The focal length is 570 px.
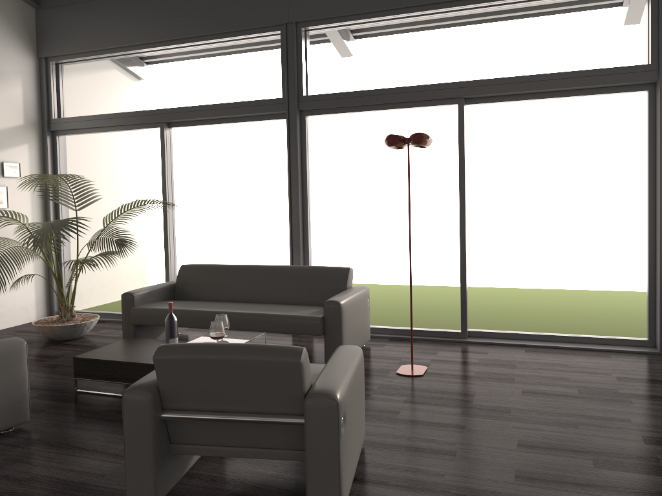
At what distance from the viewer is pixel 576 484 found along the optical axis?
259 centimetres

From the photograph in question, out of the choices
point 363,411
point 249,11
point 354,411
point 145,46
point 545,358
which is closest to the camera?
point 354,411

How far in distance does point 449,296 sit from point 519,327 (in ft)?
6.47

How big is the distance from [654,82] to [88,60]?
231 inches

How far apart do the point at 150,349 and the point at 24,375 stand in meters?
0.97

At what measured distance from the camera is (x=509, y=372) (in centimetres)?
427

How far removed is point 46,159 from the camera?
22.2 feet

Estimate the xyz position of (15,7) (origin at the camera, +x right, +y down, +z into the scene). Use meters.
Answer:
(-3.54, -2.46, 6.44)

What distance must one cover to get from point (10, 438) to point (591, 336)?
4468mm

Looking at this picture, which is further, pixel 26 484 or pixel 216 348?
pixel 26 484

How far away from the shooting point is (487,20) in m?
6.84

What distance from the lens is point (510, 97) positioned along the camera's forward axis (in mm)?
5107

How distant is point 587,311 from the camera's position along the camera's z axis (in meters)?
6.47

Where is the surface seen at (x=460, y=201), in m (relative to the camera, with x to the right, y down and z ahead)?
(1.18, -0.22, 5.22)

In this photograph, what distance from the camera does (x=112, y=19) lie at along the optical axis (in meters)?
6.32

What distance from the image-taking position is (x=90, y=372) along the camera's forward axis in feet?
13.1

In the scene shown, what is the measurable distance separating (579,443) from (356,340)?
6.83 feet

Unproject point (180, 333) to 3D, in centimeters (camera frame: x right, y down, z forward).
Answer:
(-153, 110, 583)

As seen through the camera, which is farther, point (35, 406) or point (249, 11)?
point (249, 11)

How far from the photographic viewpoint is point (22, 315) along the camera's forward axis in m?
6.50

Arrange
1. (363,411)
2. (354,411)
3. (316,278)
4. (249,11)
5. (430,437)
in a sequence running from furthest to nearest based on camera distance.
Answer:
(249,11) → (316,278) → (430,437) → (363,411) → (354,411)

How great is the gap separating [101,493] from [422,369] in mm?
2476

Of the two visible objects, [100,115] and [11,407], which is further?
[100,115]
